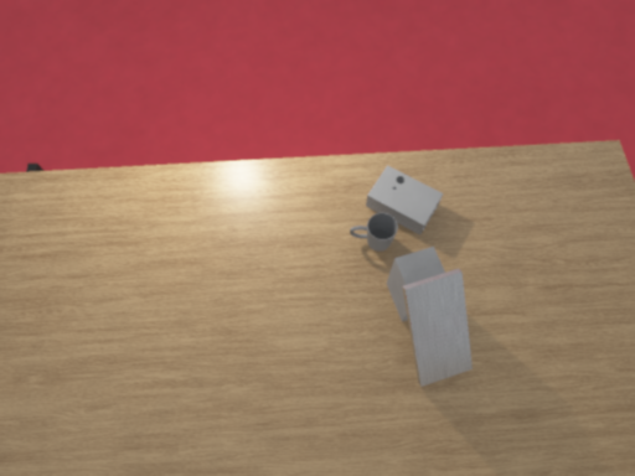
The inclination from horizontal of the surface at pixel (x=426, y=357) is 49 degrees.
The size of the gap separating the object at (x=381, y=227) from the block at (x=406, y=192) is 3.2 cm.
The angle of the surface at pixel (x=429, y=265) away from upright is 90 degrees.
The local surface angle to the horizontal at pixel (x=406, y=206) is 1 degree.
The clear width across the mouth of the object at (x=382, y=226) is 6.8 cm.
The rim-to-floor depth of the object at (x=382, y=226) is 7.7 cm.
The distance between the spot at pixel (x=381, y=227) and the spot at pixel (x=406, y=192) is 10.4 cm.
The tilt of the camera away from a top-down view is 25 degrees.
